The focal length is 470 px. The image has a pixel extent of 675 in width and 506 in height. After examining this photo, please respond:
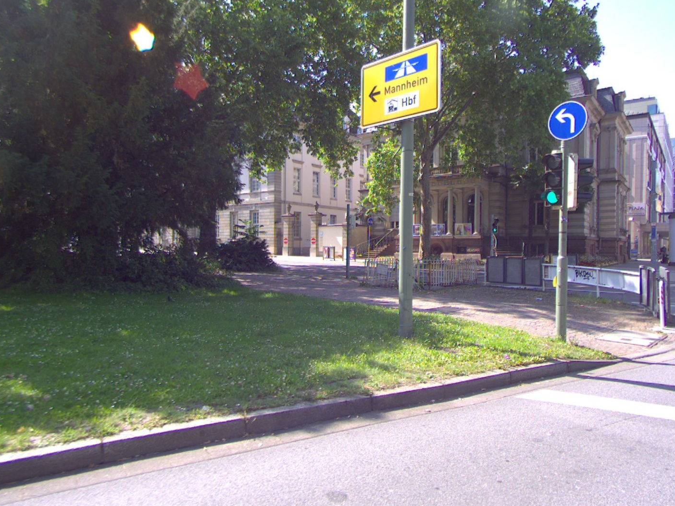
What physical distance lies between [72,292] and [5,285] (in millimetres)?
1723

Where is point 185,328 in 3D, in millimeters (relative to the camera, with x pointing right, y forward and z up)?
(-2296, 7074, -1105)

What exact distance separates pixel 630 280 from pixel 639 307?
135 centimetres

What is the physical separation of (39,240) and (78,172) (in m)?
2.17

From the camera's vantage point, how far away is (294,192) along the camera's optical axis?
171 feet

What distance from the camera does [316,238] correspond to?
45.9 metres

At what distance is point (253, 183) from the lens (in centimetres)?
5115

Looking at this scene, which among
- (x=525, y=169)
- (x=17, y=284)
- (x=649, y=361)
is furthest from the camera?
(x=525, y=169)

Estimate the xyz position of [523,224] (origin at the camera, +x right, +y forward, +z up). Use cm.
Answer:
(1477, 3808, 221)

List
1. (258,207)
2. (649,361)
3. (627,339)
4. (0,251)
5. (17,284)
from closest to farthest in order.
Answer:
(649,361)
(627,339)
(17,284)
(0,251)
(258,207)

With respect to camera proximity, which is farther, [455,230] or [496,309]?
[455,230]

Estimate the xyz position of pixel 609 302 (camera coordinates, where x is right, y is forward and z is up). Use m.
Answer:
(6.90, 12.26, -1.21)

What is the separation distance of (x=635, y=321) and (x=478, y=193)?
29.0 meters

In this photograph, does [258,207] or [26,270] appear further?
[258,207]

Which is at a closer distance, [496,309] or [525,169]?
[496,309]

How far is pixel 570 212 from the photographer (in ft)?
118

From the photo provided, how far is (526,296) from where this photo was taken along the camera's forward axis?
12.9 metres

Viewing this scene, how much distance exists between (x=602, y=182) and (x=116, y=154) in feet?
131

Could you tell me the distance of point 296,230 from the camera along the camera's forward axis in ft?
174

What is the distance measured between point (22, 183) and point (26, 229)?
5.33m

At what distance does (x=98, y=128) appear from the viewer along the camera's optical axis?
10165mm

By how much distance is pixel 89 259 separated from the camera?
1160cm

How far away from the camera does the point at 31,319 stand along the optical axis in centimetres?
738
